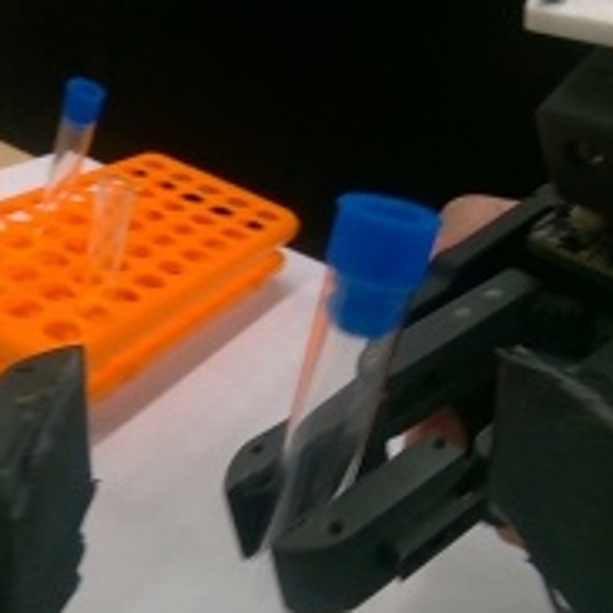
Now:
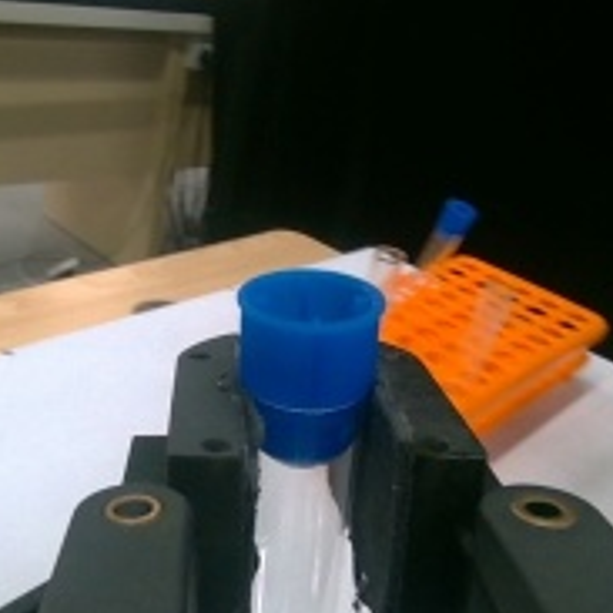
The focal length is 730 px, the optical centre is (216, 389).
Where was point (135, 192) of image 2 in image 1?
out of view
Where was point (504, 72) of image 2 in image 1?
out of view
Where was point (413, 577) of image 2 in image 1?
on the gripper
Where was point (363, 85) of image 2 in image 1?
out of view
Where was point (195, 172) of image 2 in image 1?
out of view
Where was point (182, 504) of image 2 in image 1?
on the gripper
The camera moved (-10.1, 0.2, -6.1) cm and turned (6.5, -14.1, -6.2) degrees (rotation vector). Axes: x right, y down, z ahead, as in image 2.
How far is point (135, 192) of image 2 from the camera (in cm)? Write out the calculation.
Same point in image 1: out of view, so can't triangulate
Depth: about 197.4 cm
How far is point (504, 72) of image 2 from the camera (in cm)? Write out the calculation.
Same point in image 1: out of view, so can't triangulate
Depth: about 112.5 cm
